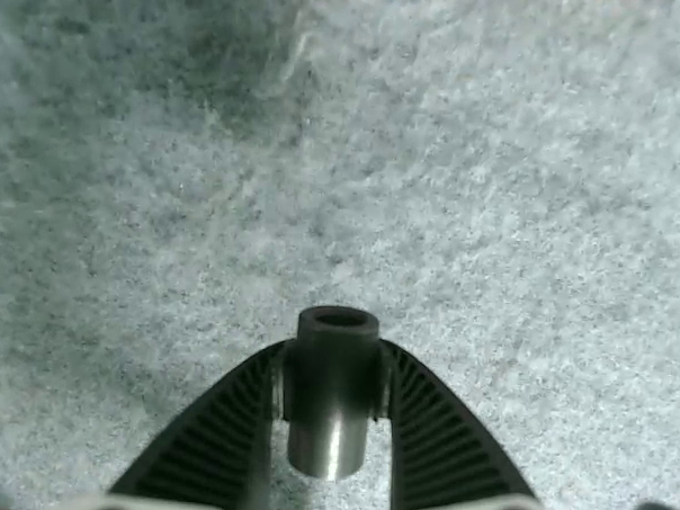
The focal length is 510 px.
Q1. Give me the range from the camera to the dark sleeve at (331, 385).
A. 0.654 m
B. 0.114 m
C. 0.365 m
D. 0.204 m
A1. B.

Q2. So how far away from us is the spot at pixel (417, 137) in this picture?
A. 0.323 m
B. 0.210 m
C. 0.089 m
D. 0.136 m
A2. B.

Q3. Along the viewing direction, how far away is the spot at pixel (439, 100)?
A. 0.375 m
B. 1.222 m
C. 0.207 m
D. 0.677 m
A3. C.

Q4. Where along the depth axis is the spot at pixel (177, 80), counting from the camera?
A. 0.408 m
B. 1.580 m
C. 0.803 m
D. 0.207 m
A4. D.

